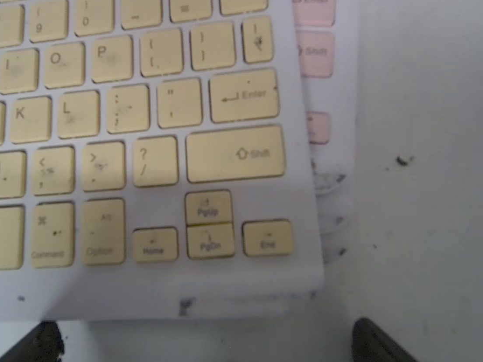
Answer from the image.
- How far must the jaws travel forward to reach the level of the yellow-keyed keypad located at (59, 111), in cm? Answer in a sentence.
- Only counting the approach direction, the yellow-keyed keypad located at (59, 111) is forward of the fingertip plane by 3.8 cm.
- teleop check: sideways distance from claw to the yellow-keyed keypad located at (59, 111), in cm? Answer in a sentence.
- I need to move sideways to line up with the yellow-keyed keypad located at (59, 111), and the move is 5.2 cm to the left.
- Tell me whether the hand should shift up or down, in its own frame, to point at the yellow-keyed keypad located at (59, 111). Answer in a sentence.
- In the gripper's own frame, pointing straight at the yellow-keyed keypad located at (59, 111) requires the gripper to move up.
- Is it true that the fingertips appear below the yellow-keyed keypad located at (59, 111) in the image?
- Yes.
